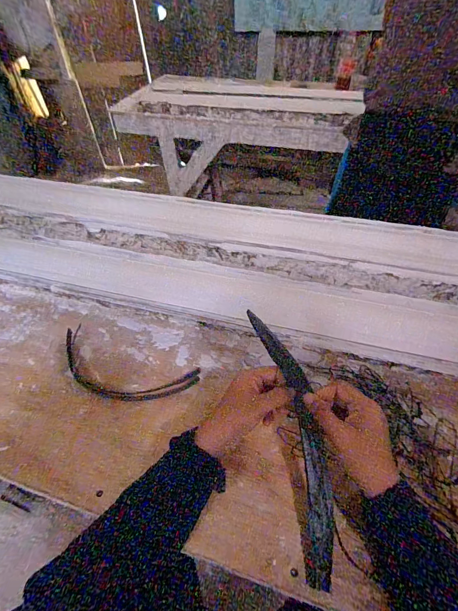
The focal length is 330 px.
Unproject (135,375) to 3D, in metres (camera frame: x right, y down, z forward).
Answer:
(-0.143, 0.106, 0.503)

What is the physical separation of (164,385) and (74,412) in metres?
0.131

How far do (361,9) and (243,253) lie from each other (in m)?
2.034

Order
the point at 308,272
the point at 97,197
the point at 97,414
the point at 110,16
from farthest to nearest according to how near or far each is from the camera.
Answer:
the point at 110,16 → the point at 97,197 → the point at 308,272 → the point at 97,414

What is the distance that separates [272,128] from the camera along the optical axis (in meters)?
1.333

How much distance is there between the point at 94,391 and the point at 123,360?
0.199ft

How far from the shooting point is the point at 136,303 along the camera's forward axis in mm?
581

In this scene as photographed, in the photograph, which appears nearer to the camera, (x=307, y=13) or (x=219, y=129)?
(x=219, y=129)

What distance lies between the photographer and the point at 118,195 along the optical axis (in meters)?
0.693

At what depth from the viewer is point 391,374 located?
490mm

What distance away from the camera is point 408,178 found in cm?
101.7

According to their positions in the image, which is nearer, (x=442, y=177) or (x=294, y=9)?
(x=442, y=177)

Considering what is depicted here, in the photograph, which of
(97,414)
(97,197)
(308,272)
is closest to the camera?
(97,414)

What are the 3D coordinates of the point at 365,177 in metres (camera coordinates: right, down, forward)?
(0.447, -0.418, 1.081)

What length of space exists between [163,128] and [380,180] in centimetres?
93.9

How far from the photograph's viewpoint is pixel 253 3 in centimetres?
187.4

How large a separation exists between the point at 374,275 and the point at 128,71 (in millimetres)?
2557

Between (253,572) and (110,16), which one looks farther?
(110,16)

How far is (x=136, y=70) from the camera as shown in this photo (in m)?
2.336

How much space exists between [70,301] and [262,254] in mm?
369

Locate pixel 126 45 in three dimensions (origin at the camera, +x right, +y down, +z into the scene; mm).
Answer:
(-704, -1776, 2258)

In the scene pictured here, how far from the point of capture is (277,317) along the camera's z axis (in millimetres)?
582

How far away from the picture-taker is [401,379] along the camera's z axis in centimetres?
48.0
